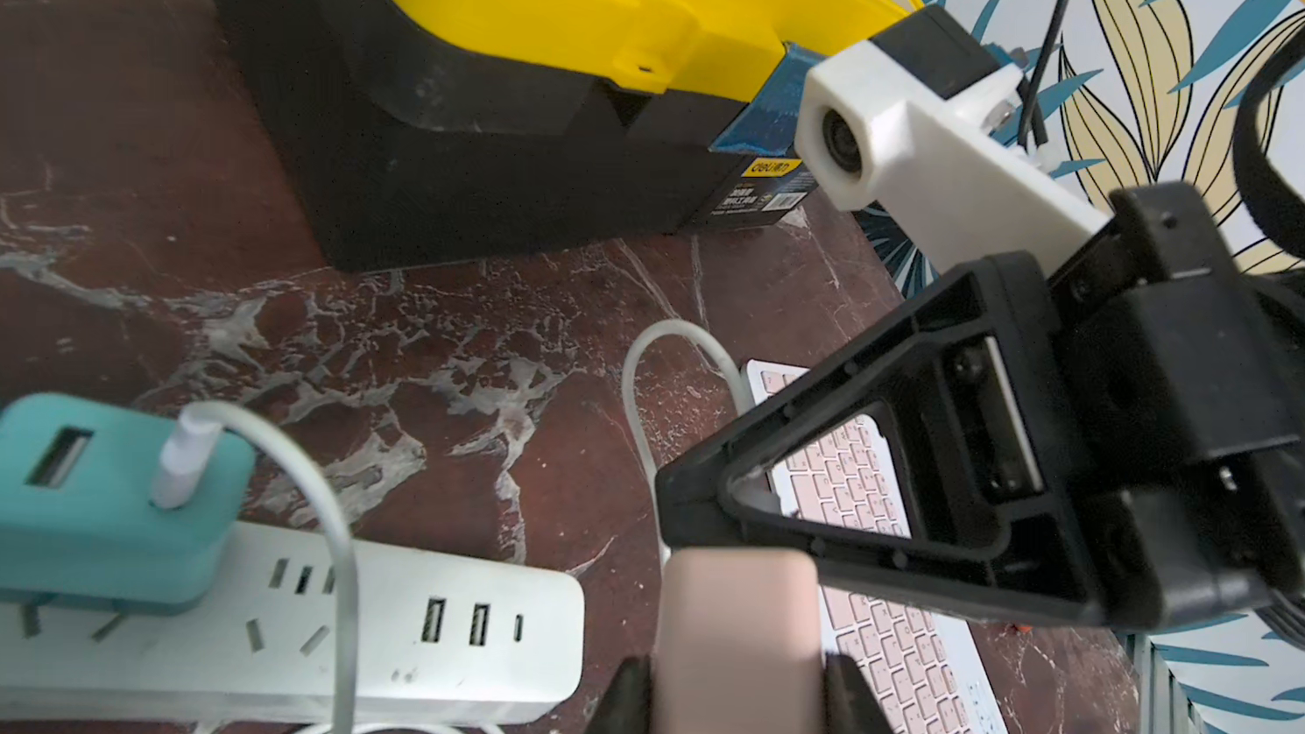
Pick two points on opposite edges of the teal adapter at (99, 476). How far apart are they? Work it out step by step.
True size ≈ 4.2 cm
Opposite edges: (72, 603), (115, 406)
Size in pixels = √((115 − 72)² + (603 − 406)²) = 202 px
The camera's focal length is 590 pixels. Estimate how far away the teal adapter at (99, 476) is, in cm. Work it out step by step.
Distance = focal length × true size ÷ size in pixels = 590 × 4.2 ÷ 202 = 12.3 cm
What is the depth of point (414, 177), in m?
0.202
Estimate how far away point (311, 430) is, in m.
0.208
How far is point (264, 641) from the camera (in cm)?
15.3
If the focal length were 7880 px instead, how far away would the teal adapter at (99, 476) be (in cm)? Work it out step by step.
Distance = focal length × true size ÷ size in pixels = 7880 × 4.2 ÷ 202 = 163.8 cm
